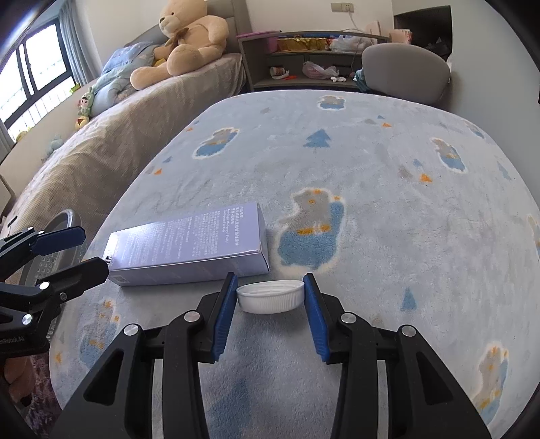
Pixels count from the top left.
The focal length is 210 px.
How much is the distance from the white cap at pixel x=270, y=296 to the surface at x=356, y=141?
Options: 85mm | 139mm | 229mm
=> 229mm
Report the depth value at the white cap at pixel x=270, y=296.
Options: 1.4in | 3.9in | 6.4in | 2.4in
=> 3.9in
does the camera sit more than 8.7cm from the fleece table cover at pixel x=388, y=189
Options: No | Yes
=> Yes
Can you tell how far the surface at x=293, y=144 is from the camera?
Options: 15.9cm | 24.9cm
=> 24.9cm
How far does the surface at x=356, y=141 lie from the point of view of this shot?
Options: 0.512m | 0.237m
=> 0.237m
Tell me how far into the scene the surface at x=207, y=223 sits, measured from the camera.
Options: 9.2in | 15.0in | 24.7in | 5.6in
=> 5.6in
